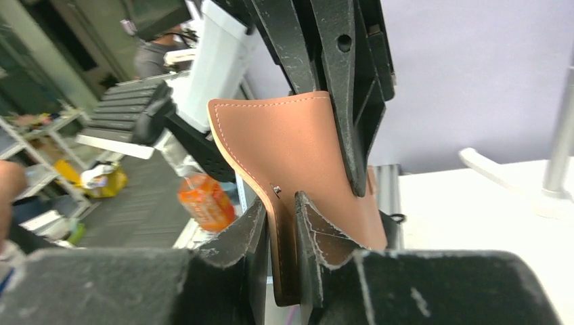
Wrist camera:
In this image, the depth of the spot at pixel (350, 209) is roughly 153 millimeters.
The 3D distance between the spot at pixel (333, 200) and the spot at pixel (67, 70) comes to 5452 millimeters.
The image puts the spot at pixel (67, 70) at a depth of 4290 millimeters.
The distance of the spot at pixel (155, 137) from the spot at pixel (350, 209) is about 433 millimeters.
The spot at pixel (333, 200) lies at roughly 147 millimeters from the camera.
